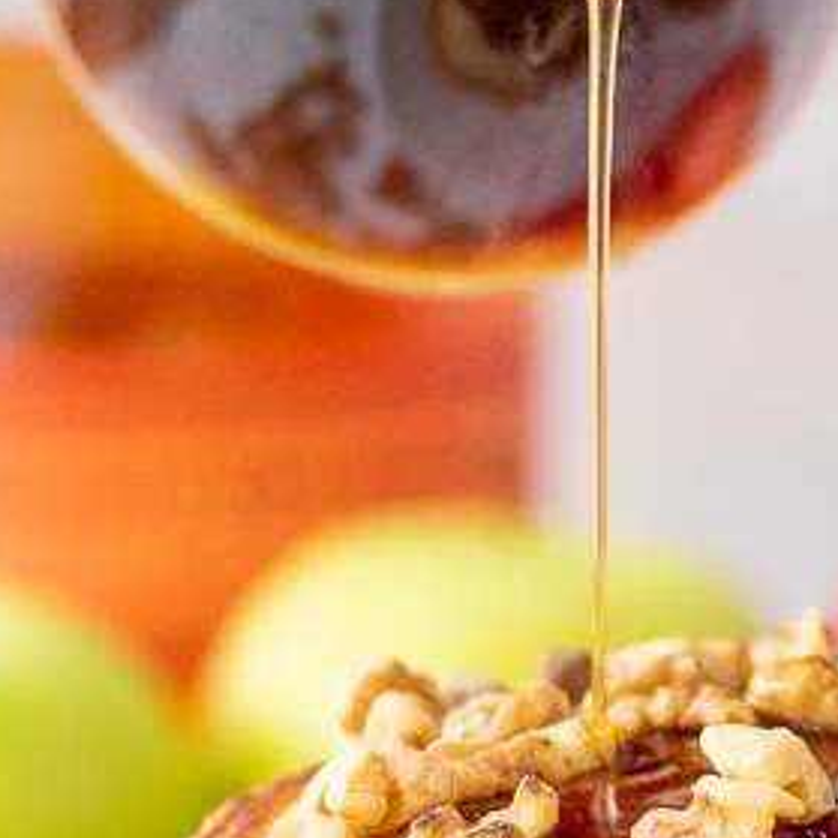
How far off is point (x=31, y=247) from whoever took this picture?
685 millimeters.
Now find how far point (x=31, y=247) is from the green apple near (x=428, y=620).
84 millimeters.
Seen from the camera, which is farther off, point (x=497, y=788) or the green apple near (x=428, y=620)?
The green apple near (x=428, y=620).
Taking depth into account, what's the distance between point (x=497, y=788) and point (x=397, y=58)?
87 millimeters.
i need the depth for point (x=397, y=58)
490 millimeters.
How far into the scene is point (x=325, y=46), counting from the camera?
490 millimeters.
